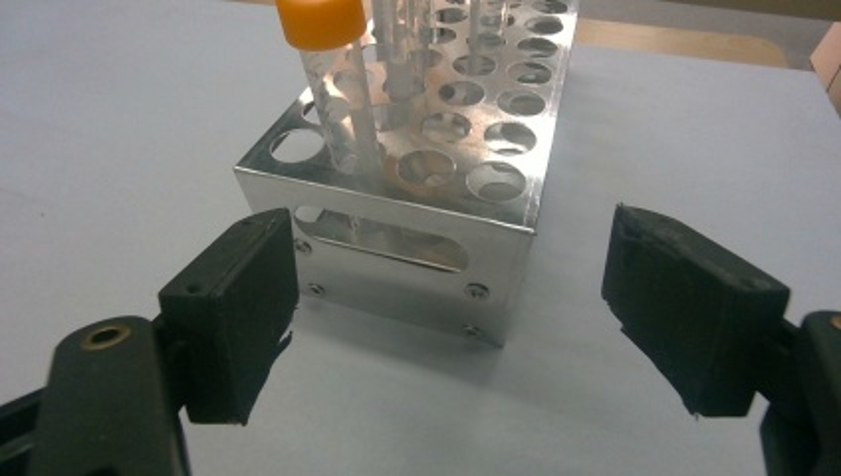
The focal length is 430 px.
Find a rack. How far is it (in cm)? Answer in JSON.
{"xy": [417, 189], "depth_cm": 13.5}
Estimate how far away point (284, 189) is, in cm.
14.4
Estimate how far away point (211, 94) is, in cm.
31.5
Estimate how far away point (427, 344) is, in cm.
17.9
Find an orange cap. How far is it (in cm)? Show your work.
Location: (320, 22)
Opposite edges: (282, 25), (365, 25)
Apparent size = 365 − 282 = 83 px
Physical size ≈ 2.0 cm
Depth = focal length × physical size / apparent size = 430 × 2.0 / 83 = 10.4 cm
